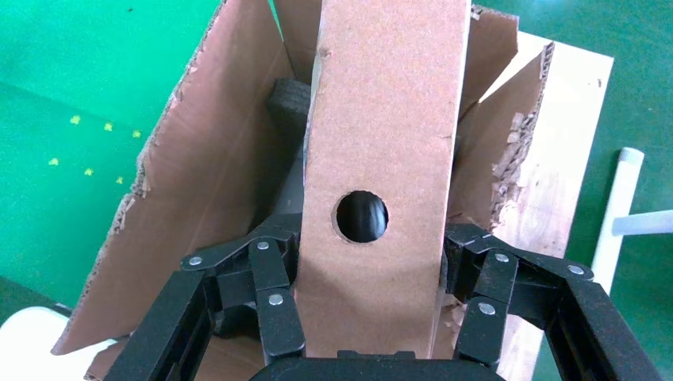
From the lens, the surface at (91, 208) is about 522mm away.
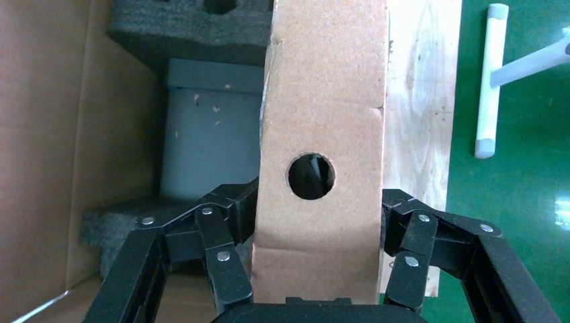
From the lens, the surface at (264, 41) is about 350mm away.
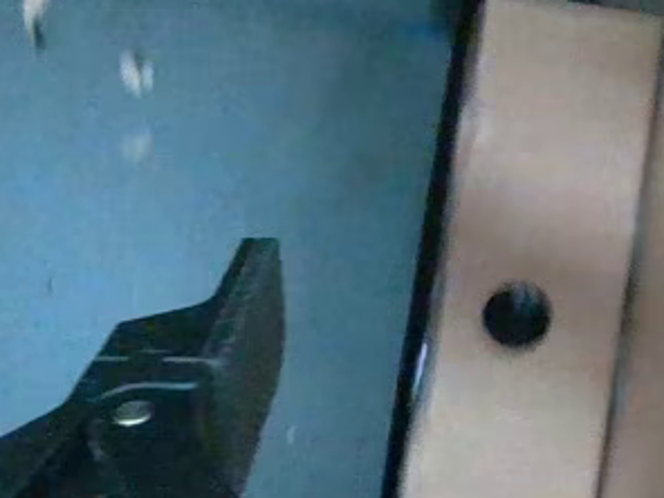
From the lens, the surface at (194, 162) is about 307mm away.
